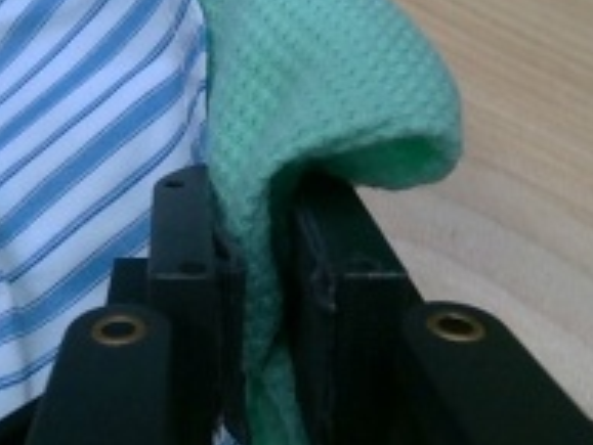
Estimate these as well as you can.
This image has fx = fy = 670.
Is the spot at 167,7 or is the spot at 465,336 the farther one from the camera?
spot at 167,7
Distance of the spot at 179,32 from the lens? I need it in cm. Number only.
11.0
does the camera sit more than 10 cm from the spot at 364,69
nope
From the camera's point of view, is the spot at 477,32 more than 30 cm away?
nope
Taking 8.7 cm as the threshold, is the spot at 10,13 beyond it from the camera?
yep
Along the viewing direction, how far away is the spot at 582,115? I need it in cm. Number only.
17.5
